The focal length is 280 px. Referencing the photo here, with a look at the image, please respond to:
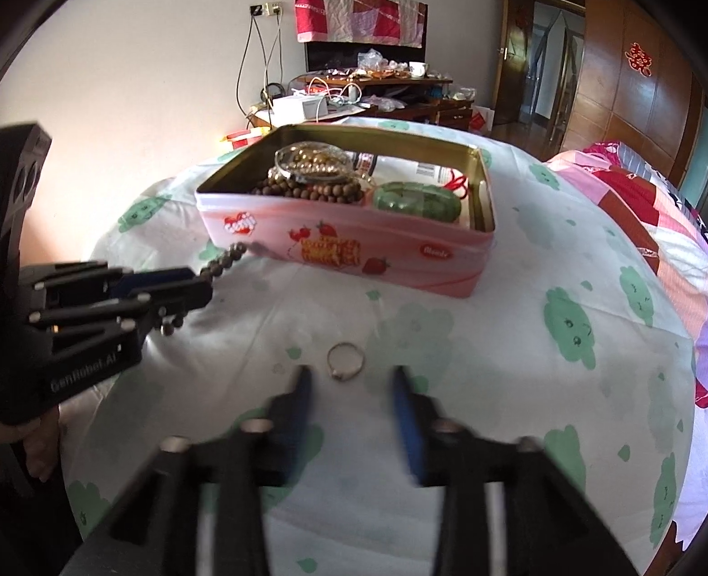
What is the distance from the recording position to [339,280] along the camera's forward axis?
16.9 cm

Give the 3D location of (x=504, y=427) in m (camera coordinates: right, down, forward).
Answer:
(0.074, 0.066, 0.107)

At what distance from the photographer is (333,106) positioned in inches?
41.27

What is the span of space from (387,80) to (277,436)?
4.775 feet

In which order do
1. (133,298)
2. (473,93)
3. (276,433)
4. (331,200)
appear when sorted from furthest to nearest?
1. (473,93)
2. (331,200)
3. (133,298)
4. (276,433)

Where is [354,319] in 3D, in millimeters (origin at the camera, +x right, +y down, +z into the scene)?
(0, 17, 151)

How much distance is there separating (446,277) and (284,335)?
9.5 centimetres

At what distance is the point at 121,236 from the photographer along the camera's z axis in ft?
0.586

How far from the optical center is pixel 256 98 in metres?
1.137

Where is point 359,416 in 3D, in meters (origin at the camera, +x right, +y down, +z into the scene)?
(0.003, 0.058, 0.116)

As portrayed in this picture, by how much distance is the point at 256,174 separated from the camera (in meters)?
0.231

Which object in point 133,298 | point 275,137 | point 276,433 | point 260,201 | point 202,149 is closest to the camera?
point 276,433

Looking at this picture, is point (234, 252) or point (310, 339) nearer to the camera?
point (310, 339)

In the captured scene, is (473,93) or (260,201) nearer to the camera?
(260,201)

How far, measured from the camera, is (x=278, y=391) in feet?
0.405

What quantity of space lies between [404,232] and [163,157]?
1.471 meters

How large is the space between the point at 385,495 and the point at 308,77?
1603 millimetres

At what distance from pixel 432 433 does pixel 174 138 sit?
5.014 feet

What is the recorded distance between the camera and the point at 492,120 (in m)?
2.173

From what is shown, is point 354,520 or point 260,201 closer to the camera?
point 354,520

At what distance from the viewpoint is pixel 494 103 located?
224.7cm

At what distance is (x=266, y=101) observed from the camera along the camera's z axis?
3.750 feet

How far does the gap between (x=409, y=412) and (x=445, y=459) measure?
23mm
